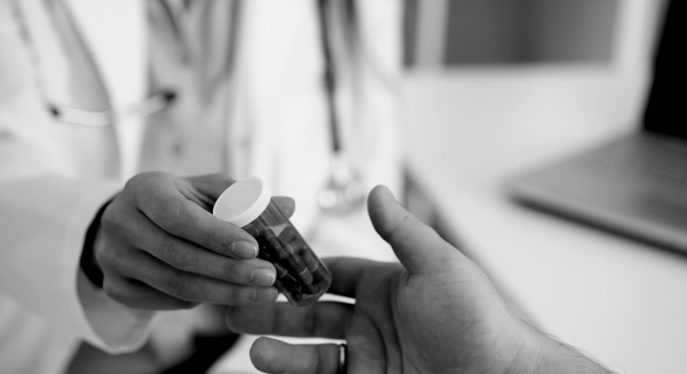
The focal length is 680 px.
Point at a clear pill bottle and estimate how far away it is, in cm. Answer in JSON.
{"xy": [275, 240], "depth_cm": 35.5}
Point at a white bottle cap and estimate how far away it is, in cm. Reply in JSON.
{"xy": [242, 201], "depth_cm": 34.1}
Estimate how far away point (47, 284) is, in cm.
45.0
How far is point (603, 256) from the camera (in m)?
0.476
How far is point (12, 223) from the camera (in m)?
0.456
